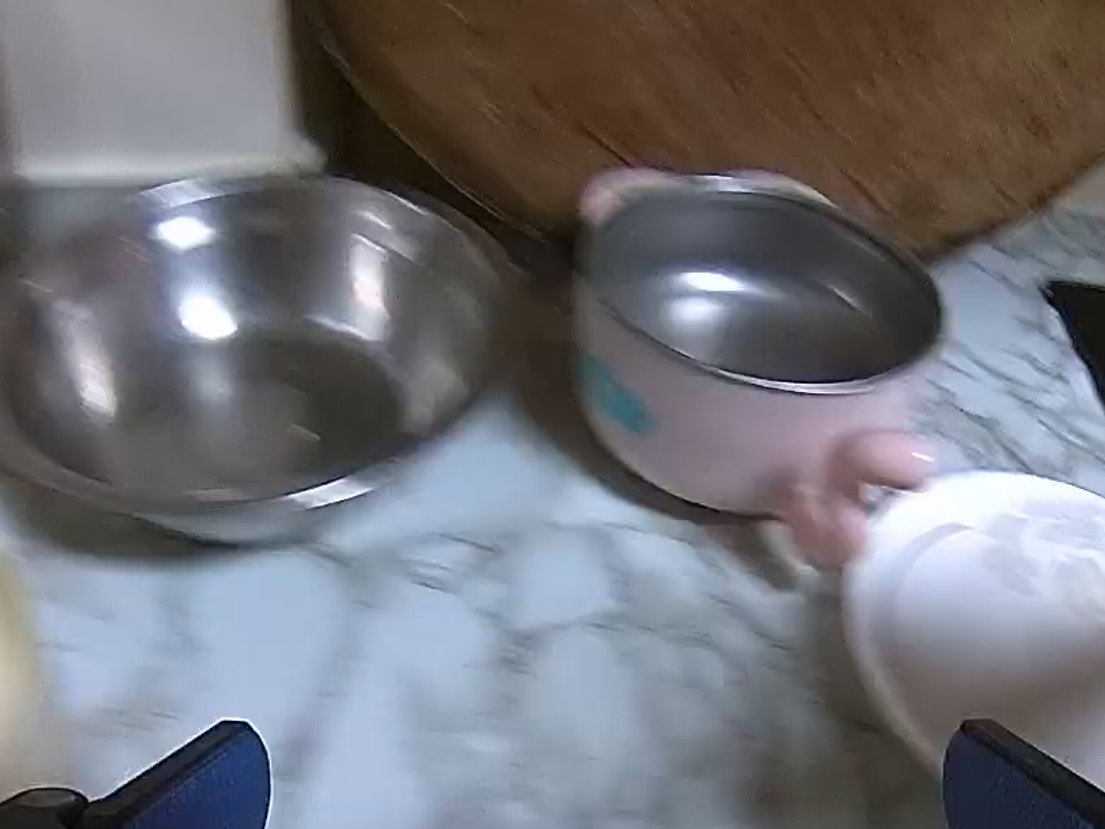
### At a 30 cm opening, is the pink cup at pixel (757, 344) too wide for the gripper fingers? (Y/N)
N

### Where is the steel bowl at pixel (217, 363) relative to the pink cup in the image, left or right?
left

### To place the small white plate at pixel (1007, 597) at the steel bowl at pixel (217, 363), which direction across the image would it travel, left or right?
left

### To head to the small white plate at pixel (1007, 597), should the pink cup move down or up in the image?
down

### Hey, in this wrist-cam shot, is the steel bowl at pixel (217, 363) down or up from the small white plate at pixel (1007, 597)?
up

